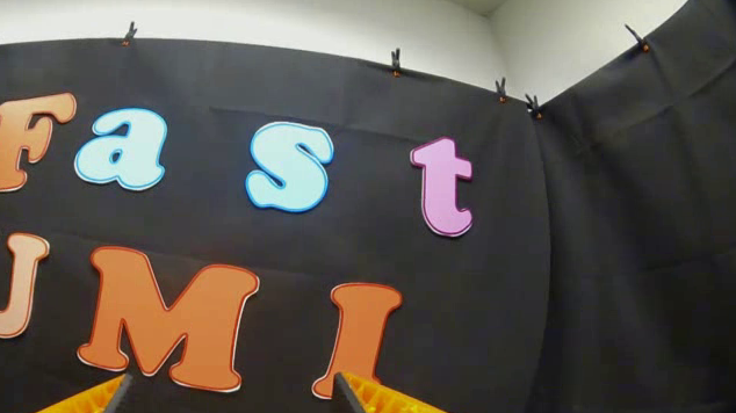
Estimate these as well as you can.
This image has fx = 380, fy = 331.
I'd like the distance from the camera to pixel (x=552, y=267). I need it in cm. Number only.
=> 108.7
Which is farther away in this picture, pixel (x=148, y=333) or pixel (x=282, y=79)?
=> pixel (x=282, y=79)
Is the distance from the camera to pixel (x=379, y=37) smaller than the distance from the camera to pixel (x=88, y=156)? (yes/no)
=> No
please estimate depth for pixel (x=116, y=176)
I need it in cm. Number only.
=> 75.8
